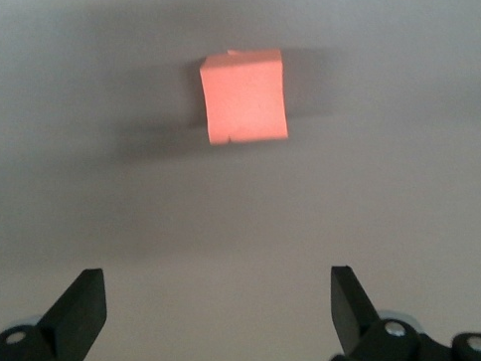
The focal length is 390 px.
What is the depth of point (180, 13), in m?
0.33
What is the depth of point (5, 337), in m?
0.10
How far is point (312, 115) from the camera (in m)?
0.35
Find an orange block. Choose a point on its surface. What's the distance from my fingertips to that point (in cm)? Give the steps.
Where the fingertips would meet: at (218, 273), depth ≈ 16.4 cm
Orange block: at (242, 82), depth ≈ 29.6 cm
Forward = object depth − fingertip depth = 29.6 − 16.4 = 13.2 cm
Right of the fingertips ≈ 1.0 cm
Down from the fingertips ≈ -9.9 cm
Straight-line distance = √(forward² + right² + down²) = √(13.2² + 1.0² + (-9.9)²) = 16.5 cm
